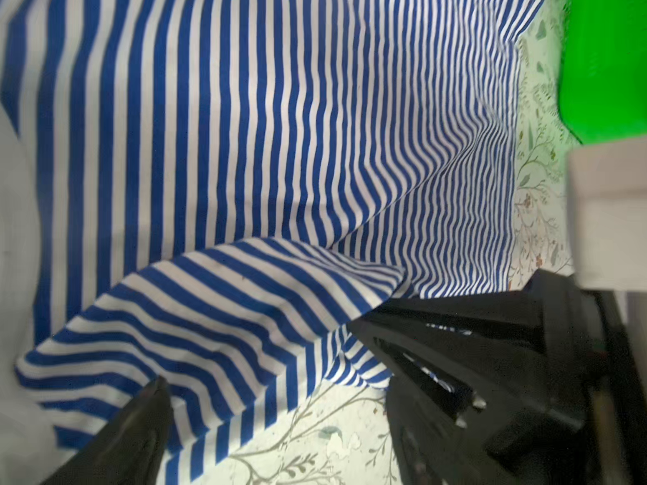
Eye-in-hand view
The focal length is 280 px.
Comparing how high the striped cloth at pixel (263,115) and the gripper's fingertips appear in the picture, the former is higher.
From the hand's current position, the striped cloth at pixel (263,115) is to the left.
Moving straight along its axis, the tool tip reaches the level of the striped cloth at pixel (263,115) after 3.5 in.
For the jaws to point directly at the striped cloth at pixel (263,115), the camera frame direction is up.
